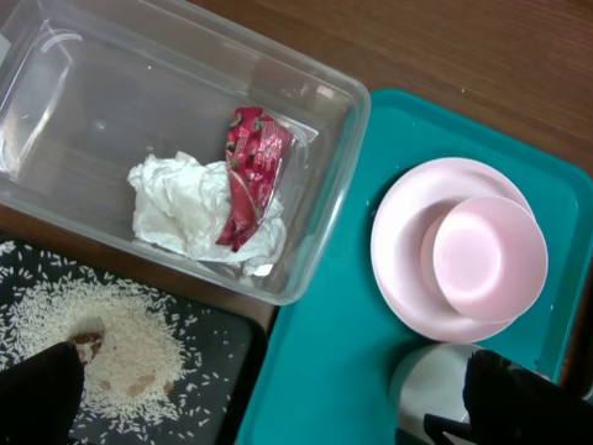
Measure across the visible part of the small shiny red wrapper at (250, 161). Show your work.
True size ≈ 12.1 cm
Edges: (224, 243), (266, 116)
Size in the image = √((266 − 224)² + (243 − 116)²) = 134 px
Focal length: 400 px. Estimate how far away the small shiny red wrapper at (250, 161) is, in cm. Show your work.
Depth = focal length × true size / size in the image = 400 × 12.1 / 134 = 36.1 cm
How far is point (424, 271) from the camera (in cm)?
40.3
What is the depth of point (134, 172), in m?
0.338
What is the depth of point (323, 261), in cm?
40.3
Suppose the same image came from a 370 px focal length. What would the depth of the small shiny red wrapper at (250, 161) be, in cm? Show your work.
Depth = focal length × true size / size in the image = 370 × 12.1 / 134 = 33.4 cm
